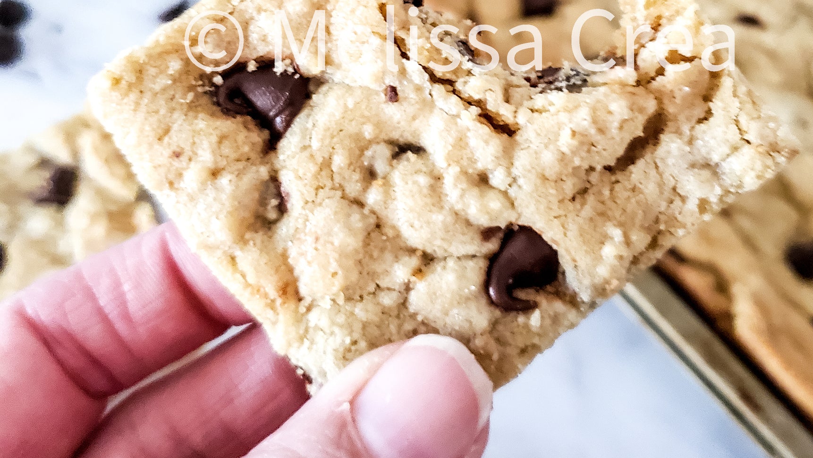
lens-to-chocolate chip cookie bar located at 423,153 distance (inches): 5.6
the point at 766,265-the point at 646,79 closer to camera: point at 646,79
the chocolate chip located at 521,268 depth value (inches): 5.5
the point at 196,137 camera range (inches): 5.5
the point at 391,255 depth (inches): 5.5
